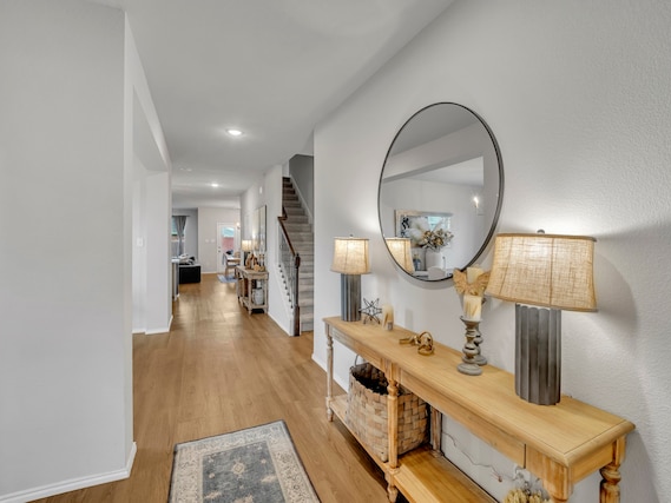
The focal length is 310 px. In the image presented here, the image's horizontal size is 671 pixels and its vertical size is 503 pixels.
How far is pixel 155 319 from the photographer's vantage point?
15.1 ft

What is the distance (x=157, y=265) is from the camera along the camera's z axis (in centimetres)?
458

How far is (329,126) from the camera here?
3.16 metres

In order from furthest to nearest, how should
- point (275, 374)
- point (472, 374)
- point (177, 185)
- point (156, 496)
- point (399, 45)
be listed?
point (177, 185) → point (275, 374) → point (399, 45) → point (156, 496) → point (472, 374)

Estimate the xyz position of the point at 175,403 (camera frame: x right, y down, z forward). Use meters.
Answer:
(-1.30, 1.24, 2.62)

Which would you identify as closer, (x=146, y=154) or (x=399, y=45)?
(x=399, y=45)

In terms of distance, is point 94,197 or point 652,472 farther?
point 94,197

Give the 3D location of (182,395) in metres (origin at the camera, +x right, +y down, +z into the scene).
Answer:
(-1.31, 1.24, 2.76)

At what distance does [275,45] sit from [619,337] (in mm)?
2352

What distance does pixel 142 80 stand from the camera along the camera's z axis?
2356mm

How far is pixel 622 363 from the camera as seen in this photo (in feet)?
3.28

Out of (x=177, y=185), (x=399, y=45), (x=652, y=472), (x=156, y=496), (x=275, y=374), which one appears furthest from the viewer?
(x=177, y=185)

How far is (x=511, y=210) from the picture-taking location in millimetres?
1376

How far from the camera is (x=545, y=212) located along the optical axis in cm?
124

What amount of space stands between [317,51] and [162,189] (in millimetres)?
3435

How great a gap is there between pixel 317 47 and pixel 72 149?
1543 millimetres

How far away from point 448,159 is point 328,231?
1.68 metres

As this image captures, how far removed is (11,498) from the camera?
1623mm

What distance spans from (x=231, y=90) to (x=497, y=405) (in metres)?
2.89

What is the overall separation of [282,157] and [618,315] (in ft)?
15.0

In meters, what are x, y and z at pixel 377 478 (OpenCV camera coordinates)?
(0.24, 1.29, 1.77)

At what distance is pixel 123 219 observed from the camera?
179 cm

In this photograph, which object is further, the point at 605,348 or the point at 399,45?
the point at 399,45
